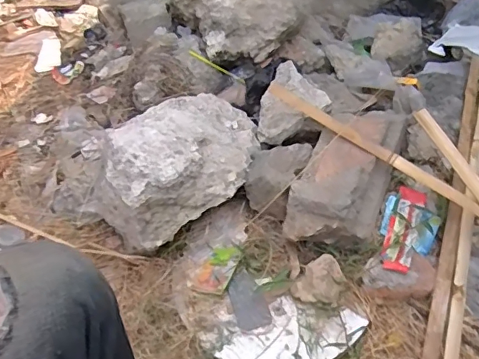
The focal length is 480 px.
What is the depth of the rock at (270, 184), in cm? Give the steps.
Opposite edges: (307, 143), (274, 218)
Actual size ≈ 16.6 cm
Size in the image = √((307 - 274)² + (218 - 143)²) = 82 px
Depth = focal length · actual size / size in the image = 480 · 16.6 / 82 = 97.2 cm
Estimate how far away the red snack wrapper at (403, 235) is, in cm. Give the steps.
Opposite edges: (413, 188), (391, 270)
Actual size ≈ 16.6 cm
Size in the image = √((413 - 391)² + (270 - 188)²) = 85 px
Depth = focal length · actual size / size in the image = 480 · 16.6 / 85 = 93.7 cm
